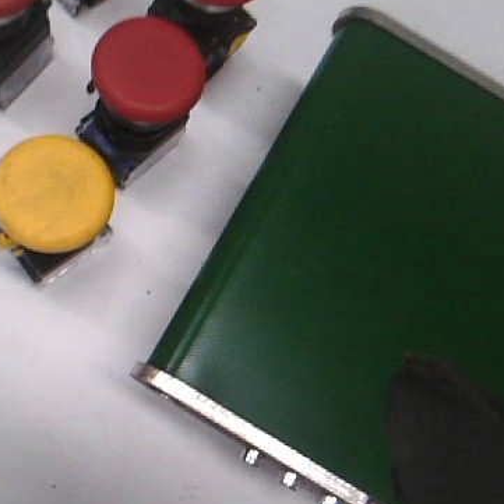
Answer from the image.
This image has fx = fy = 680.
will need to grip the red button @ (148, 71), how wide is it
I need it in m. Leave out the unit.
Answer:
0.037
